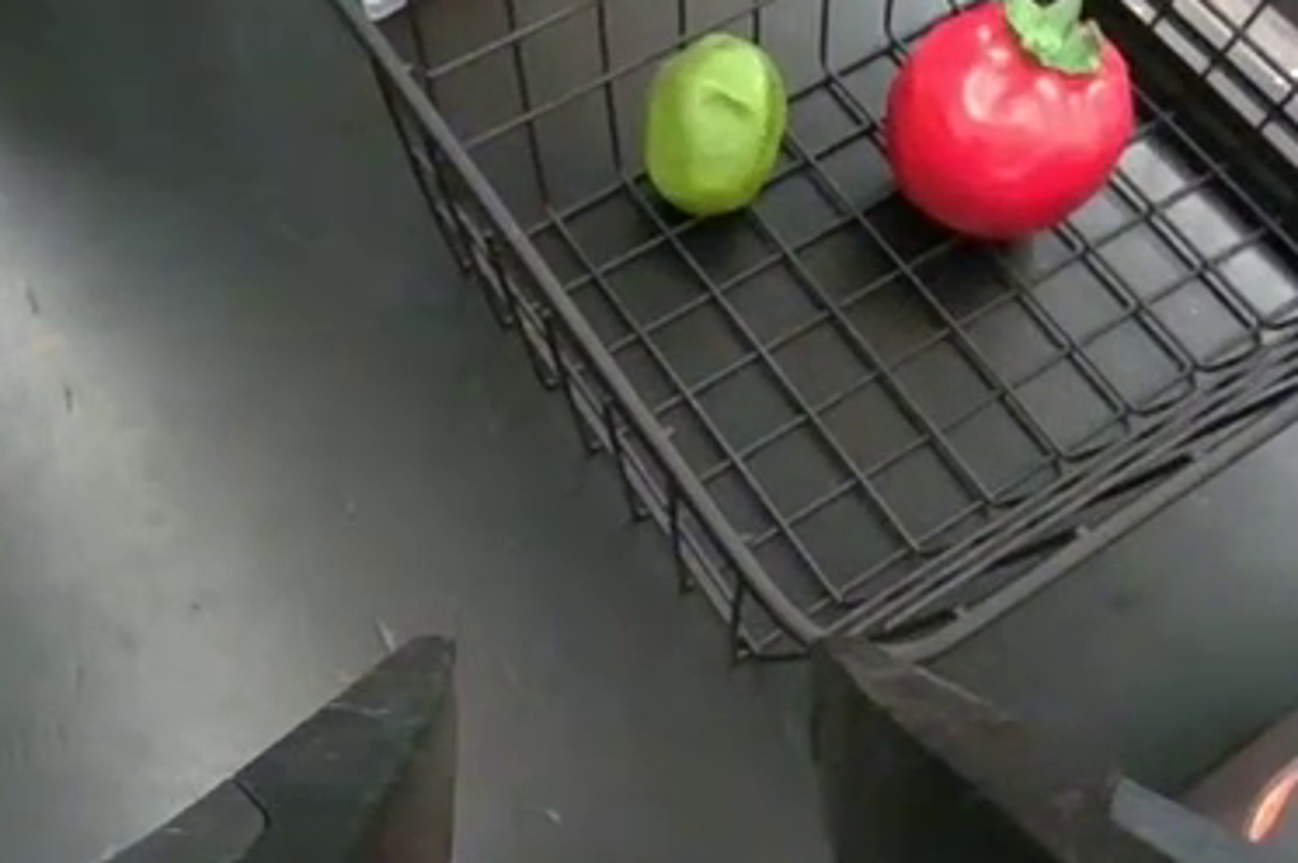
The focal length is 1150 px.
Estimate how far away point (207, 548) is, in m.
0.34
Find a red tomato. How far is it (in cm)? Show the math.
Location: (1014, 88)
Edge pixels: (943, 21), (1070, 212)
Size in the image = √((1070 − 943)² + (212 − 21)²) = 229 px
Real size ≈ 6.7 cm
Distance from the camera = focal length × real size / size in the image = 1150 × 6.7 / 229 = 33.6 cm
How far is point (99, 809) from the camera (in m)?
0.31
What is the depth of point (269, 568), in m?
0.33
